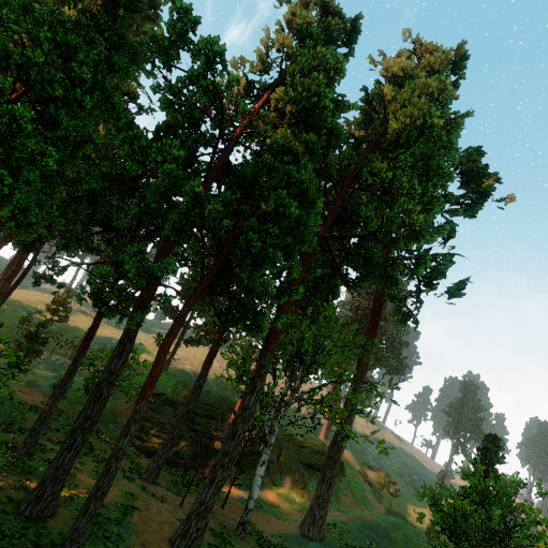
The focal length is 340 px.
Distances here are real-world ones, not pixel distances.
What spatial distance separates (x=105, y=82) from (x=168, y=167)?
594 centimetres

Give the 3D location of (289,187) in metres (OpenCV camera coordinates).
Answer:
(0.72, -4.39, 18.06)

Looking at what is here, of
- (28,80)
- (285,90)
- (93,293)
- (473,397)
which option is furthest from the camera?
(473,397)

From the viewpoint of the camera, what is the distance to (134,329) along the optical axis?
14.5 metres

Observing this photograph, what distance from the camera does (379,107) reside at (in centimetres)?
4362

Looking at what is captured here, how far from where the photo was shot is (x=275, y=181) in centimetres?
1744

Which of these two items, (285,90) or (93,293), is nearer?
(93,293)

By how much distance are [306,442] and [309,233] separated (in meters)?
37.0

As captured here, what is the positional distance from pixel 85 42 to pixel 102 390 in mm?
17033

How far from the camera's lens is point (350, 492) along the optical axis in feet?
136

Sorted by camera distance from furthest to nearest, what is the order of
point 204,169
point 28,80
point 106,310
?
point 204,169, point 106,310, point 28,80

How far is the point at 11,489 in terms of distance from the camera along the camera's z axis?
13.6m

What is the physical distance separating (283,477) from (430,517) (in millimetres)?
39543

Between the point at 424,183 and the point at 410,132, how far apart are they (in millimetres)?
3902

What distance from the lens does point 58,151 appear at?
15.4 metres

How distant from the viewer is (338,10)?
2738cm

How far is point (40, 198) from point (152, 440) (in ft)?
81.6

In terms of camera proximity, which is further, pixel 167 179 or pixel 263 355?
pixel 263 355

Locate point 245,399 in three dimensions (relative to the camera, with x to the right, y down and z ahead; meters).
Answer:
(-1.62, 6.96, 18.41)

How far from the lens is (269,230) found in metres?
16.6

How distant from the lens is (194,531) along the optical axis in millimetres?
15674

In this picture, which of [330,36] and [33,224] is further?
[330,36]

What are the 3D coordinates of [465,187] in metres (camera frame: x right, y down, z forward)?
(17.31, -7.73, 32.96)
